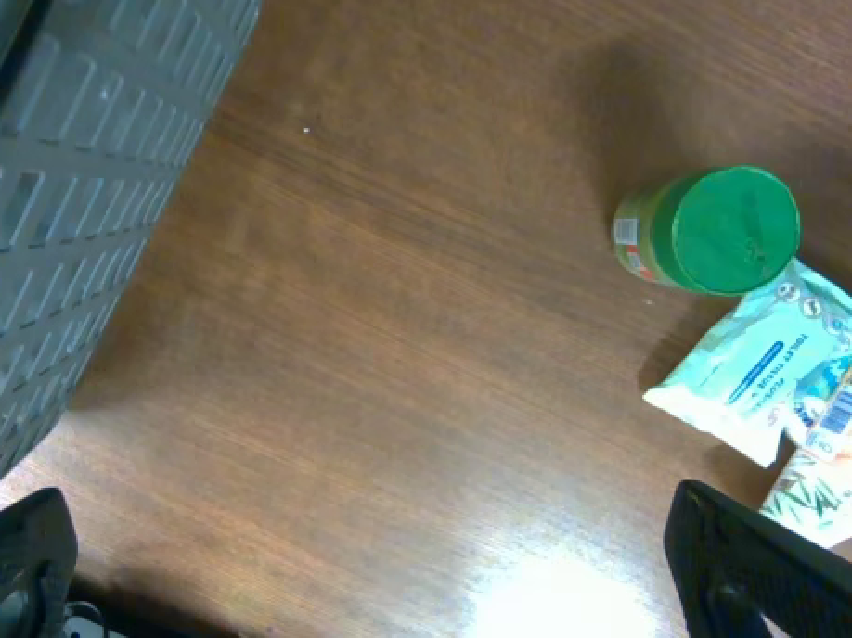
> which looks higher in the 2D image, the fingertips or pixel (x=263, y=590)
The fingertips are higher in the 2D image.
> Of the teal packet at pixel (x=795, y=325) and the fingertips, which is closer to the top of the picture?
The teal packet at pixel (x=795, y=325) is closer to the top edge than the fingertips.
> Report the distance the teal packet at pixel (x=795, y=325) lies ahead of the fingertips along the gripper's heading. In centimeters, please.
About 23.6 cm.
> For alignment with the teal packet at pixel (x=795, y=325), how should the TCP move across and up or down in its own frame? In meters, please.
Shift 0.243 m right and 0.091 m down.
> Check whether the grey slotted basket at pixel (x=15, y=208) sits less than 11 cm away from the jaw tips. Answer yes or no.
no
